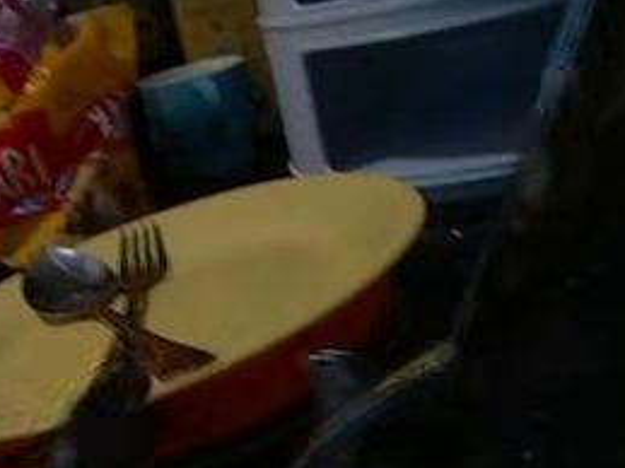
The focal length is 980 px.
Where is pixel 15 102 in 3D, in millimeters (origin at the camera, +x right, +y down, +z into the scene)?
(-181, -81, 577)

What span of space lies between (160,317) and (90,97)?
233 millimetres

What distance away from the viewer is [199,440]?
301 millimetres

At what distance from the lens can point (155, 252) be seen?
1.528 feet

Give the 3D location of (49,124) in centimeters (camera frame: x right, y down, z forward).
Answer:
(-15.9, -6.7, 57.6)

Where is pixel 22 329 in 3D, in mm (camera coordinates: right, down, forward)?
(-128, 42, 418)

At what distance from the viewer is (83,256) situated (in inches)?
16.90

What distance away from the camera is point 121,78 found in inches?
24.37

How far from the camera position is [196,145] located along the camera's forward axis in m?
0.72

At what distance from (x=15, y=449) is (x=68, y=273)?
0.441 feet

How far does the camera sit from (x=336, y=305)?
1.059 ft

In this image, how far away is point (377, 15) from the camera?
1.758ft

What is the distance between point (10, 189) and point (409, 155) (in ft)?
0.78

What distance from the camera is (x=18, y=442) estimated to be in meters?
0.29

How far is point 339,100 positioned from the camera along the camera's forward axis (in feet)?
1.87
